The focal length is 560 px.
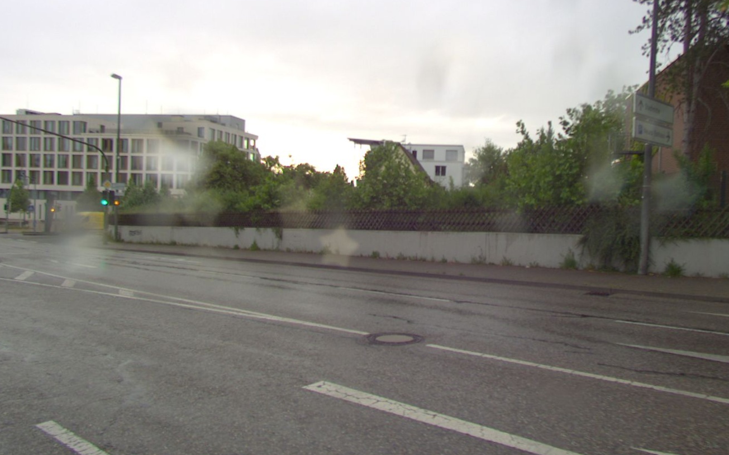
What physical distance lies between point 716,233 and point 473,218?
646 cm

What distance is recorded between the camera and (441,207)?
19.0m

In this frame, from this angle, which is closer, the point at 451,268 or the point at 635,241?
the point at 635,241

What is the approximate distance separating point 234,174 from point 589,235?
2252 inches

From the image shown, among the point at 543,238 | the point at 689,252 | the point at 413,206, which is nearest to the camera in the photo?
the point at 689,252

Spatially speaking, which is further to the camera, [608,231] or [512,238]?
[512,238]

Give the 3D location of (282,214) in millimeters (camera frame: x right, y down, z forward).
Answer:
(-3373, -541, 23312)

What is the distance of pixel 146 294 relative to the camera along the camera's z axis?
11501mm

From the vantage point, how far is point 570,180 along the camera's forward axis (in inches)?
590

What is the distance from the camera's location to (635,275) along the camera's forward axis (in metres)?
13.1

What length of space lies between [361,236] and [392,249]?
5.14 feet

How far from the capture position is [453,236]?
16987 mm

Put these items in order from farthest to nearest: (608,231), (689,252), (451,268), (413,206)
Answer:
(413,206)
(451,268)
(608,231)
(689,252)

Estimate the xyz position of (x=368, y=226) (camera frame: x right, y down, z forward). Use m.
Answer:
(0.15, -0.05, 19.69)

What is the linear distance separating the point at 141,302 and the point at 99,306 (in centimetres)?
66

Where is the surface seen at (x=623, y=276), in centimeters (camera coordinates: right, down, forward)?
(627, 115, 1321)

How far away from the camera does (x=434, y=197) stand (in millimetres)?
21581

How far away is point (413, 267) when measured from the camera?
55.7 feet

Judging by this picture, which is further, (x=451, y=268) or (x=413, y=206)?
(x=413, y=206)

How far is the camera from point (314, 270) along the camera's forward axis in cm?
1768

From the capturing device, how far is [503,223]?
16266mm

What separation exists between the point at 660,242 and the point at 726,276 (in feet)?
4.96

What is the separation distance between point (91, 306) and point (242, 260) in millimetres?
11182
